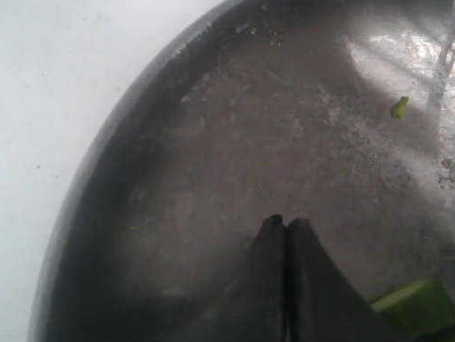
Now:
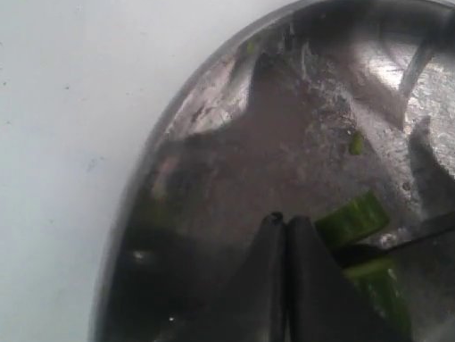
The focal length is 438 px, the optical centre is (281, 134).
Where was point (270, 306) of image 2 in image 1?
on the gripper
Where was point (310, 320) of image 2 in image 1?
on the gripper
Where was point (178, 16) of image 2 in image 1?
hidden
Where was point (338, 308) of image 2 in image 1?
on the gripper
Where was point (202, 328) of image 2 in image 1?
on the gripper
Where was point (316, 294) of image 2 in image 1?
on the gripper
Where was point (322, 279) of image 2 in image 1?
on the gripper
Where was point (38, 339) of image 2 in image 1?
out of view
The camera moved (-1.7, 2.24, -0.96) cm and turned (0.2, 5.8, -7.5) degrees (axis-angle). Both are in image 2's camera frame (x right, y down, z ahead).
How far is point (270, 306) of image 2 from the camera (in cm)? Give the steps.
Match in image 1: it moves with the camera, so can't triangulate
Depth by eye ≈ 7.6 cm
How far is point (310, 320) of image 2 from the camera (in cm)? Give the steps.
Match in image 1: it moves with the camera, so can't triangulate
Depth by eye ≈ 7.1 cm
